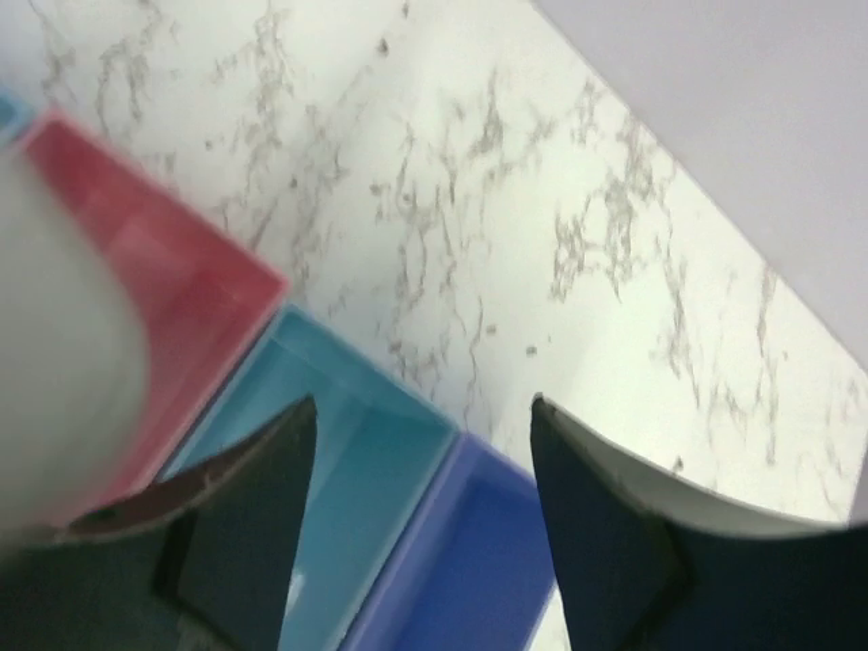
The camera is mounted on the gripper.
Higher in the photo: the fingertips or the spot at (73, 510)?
the fingertips
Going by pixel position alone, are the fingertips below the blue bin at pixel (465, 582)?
no
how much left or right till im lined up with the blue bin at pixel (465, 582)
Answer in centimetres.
right by 1.8
